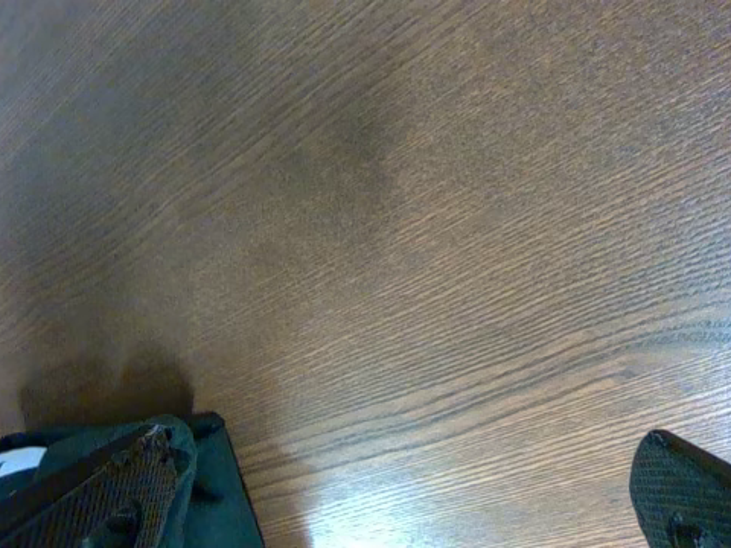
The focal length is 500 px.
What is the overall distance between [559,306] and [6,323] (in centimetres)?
39.3

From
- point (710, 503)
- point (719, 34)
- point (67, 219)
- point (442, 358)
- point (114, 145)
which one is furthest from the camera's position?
point (67, 219)

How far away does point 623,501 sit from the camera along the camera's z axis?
0.22 m

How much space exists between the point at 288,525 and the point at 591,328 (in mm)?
218

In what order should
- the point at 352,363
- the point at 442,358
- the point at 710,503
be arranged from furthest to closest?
the point at 352,363, the point at 442,358, the point at 710,503

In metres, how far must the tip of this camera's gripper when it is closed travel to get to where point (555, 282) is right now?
0.15

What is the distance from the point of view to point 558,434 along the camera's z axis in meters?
0.23

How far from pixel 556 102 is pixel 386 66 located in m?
0.08

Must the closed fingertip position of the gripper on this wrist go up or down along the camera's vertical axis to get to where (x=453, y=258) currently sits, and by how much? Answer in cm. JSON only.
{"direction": "up", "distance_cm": 4.2}

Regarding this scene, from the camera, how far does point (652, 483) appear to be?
8.5 cm

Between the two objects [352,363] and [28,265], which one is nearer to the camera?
[352,363]

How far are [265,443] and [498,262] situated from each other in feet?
0.59

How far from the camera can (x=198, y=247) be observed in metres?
0.30

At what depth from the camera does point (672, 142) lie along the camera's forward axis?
0.19m

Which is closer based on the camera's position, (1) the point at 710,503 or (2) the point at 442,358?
(1) the point at 710,503

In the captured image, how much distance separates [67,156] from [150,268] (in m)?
0.09

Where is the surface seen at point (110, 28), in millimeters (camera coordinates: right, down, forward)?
(-148, -143, 296)

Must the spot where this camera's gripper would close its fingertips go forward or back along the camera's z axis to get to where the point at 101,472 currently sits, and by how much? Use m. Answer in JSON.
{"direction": "back", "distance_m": 0.018}

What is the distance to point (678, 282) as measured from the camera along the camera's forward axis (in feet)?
0.64

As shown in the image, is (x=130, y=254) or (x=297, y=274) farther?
(x=130, y=254)

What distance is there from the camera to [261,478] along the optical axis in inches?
12.19

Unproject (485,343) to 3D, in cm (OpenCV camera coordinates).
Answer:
(5.8, 3.3, 23.5)

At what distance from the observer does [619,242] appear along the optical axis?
20.3 centimetres

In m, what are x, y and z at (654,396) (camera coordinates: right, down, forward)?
(0.127, 0.054, 0.207)

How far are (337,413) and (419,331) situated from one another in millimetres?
71

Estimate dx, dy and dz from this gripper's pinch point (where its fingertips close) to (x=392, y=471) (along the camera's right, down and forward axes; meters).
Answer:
(0.008, 0.073, 0.174)

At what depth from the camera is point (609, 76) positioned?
193 millimetres
